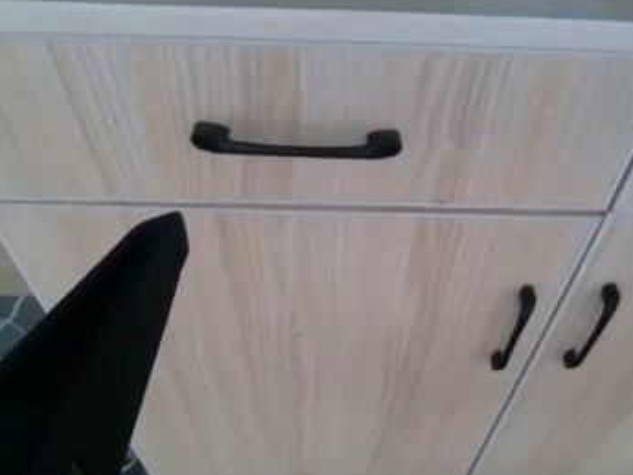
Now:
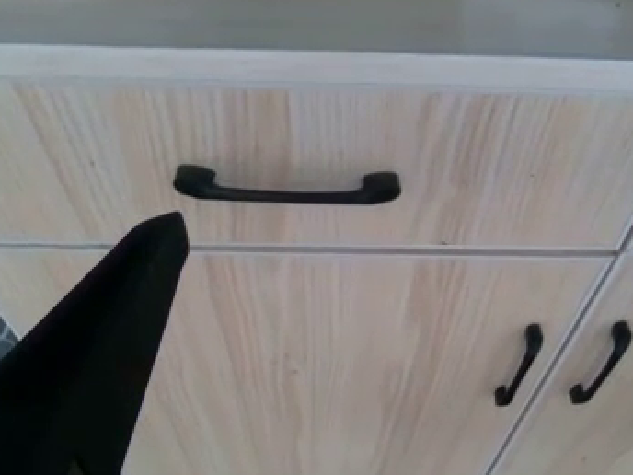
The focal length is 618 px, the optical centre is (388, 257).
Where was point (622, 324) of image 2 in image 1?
[611, 286]
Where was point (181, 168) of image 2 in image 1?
[197, 124]
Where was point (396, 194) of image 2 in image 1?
[397, 150]
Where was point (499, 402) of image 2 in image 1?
[495, 366]
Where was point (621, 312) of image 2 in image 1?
[609, 273]
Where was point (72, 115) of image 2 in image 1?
[99, 71]
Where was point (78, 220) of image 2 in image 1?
[100, 176]
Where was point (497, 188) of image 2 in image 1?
[492, 147]
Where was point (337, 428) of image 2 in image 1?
[339, 394]
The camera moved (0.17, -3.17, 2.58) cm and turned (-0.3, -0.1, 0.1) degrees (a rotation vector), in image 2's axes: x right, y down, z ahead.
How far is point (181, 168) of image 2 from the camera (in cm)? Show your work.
Same point in image 1: (197, 124)
Lens distortion: small
Without the rotation = (197, 124) rotated by (0.3, 0.1, -0.1) degrees = (198, 121)
Parallax in y = 121 - 168 = -47 px
Pixels from centre = 121 - 257 = -136 px
Depth = (focal length · move down - pixels from centre · move ahead) / parallax = (618 · (-3.17) - (-136) · 2.58) / (-47) = (-1959.06 - (-350.88)) / (-47) = -1608.18 / (-47) = 34.2 cm
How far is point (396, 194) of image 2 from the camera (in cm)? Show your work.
Same point in image 1: (397, 150)
Lens distortion: small
Without the rotation = (397, 150) rotated by (0.3, 0.1, -0.1) degrees = (398, 147)
Parallax in y = 147 - 194 = -47 px
Pixels from centre = 147 - 257 = -110 px
Depth = (focal length · move down - pixels from centre · move ahead) / parallax = (618 · (-3.17) - (-110) · 2.58) / (-47) = (-1959.06 - (-283.8)) / (-47) = -1675.26 / (-47) = 35.6 cm
